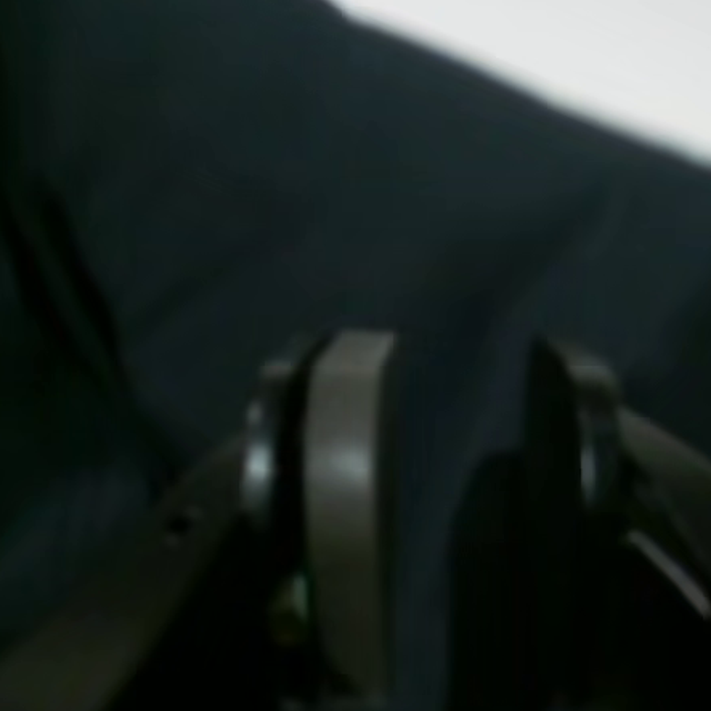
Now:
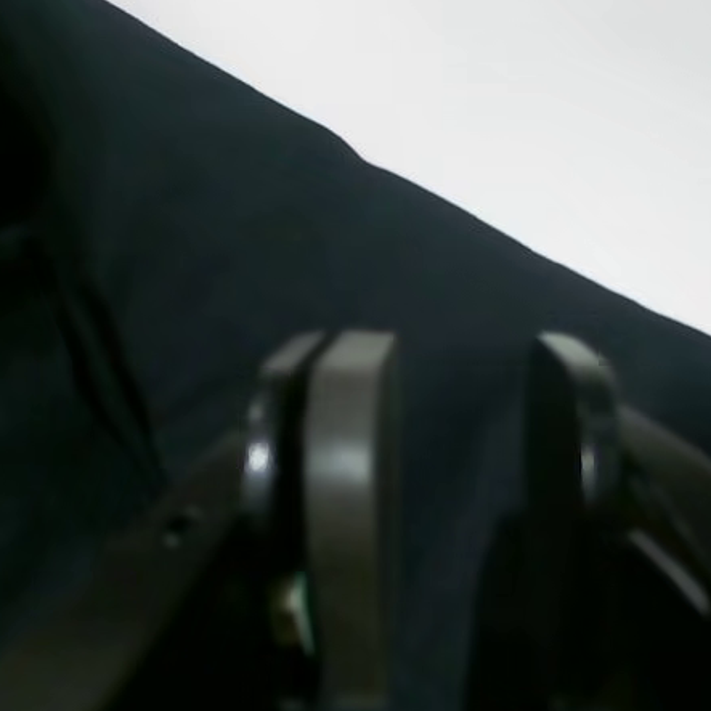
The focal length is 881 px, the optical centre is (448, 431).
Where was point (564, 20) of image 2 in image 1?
out of view
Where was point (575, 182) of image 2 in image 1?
[608, 12]
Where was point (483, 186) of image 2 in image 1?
[496, 31]
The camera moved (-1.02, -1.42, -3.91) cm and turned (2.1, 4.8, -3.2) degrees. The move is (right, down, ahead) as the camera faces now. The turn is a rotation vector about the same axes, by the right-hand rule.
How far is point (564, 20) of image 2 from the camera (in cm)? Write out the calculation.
Match in image 1: out of view, so can't triangulate
Depth ≈ 23.3 cm
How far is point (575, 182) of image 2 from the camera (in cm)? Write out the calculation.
Match in image 1: (608, 12)
Lens distortion: small
Without the rotation = (608, 12) rotated by (-2.1, -4.8, 3.2) degrees = (552, 63)
Disparity in y = 63 − 182 = -119 px
Pixels from centre = 63 − 431 = -368 px
Depth = (focal length × move down − pixels from centre × move ahead) ÷ disparity = (881 × (-1.42) − (-368) × (-3.91)) ÷ (-119) = (-1251.02 − 1438.88) ÷ (-119) = -2689.9 ÷ (-119) = 22.6 cm
